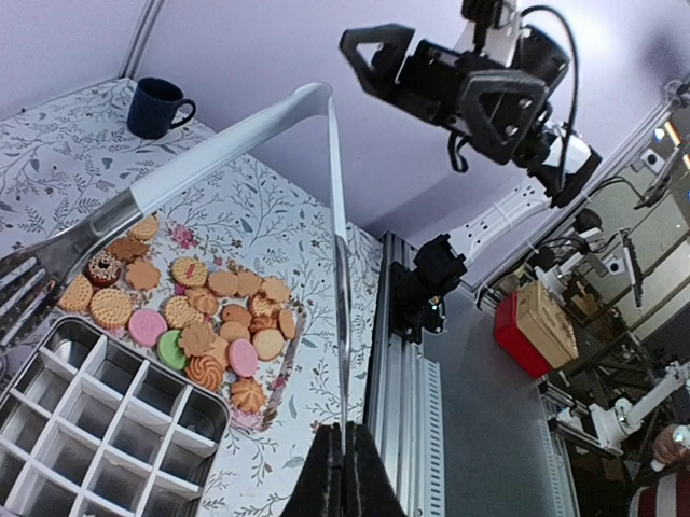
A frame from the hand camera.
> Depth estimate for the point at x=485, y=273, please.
About 89.0cm.
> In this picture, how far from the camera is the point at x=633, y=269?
About 62.7cm.
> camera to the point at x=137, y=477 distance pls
About 24.7cm.
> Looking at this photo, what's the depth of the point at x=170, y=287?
About 41.3cm.
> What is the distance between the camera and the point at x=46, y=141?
About 42.2cm.
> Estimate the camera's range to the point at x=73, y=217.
About 38.4cm.
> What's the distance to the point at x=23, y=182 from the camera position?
About 35.7cm.
